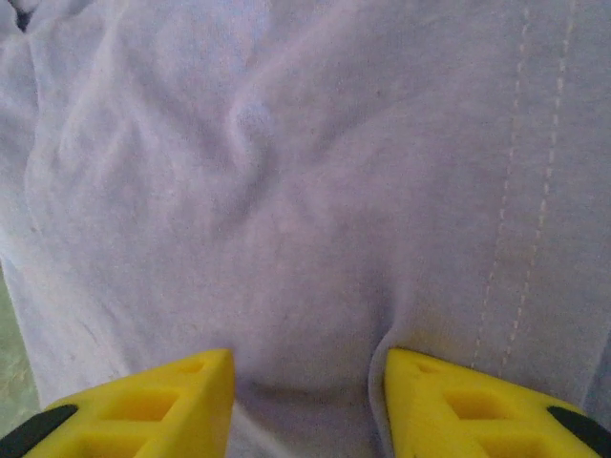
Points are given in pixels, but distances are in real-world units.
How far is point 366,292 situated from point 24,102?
0.611ft

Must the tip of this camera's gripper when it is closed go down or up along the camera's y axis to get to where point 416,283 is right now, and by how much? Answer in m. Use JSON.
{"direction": "up", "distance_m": 0.022}

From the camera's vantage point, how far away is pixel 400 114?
0.090 meters

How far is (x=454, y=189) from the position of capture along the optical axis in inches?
3.33

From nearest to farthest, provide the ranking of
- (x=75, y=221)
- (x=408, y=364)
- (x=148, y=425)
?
(x=148, y=425) < (x=408, y=364) < (x=75, y=221)

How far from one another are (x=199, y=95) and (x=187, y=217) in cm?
4.0

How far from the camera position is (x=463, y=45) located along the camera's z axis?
0.082m

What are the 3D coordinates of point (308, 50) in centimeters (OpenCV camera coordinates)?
(0.0, -4.8, 10.1)

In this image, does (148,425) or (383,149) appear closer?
(148,425)

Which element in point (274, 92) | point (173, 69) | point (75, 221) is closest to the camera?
point (274, 92)

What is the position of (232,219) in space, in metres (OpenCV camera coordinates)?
(-0.023, -0.002, 0.110)

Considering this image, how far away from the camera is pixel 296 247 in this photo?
100 millimetres

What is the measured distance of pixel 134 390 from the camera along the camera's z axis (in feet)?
0.229

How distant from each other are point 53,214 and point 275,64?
0.396ft

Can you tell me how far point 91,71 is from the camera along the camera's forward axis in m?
0.152

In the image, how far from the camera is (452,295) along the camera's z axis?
84 mm

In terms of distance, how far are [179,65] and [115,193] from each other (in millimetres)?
55

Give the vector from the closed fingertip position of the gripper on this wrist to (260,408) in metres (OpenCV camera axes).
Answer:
(-0.014, 0.017, 0.012)

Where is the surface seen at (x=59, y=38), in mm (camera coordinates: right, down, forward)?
(-109, -82, 161)

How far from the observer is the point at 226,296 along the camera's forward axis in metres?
0.114

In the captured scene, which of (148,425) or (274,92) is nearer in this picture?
(148,425)

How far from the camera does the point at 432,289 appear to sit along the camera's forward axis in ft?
0.281

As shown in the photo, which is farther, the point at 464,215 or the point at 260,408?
the point at 260,408

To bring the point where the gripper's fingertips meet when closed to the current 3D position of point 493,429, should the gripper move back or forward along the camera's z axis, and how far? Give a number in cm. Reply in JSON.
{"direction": "back", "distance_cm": 3.6}

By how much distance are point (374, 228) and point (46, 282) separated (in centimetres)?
15.2

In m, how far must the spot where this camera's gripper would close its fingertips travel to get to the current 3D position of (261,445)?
0.034

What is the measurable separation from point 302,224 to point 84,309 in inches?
4.28
